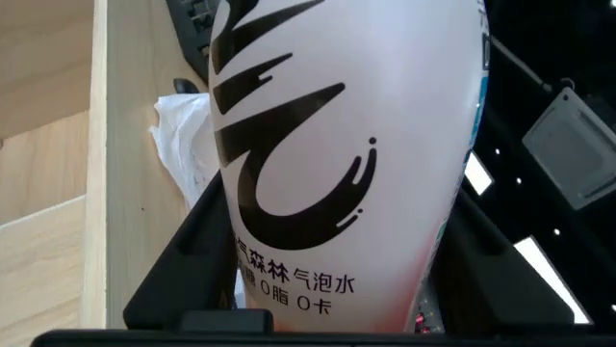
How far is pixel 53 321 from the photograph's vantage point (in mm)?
216

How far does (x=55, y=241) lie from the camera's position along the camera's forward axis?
0.787 feet

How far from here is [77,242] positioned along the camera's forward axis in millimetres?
238

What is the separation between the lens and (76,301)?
0.22 metres

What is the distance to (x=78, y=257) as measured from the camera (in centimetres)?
23.3

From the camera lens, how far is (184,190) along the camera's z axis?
1.389 ft
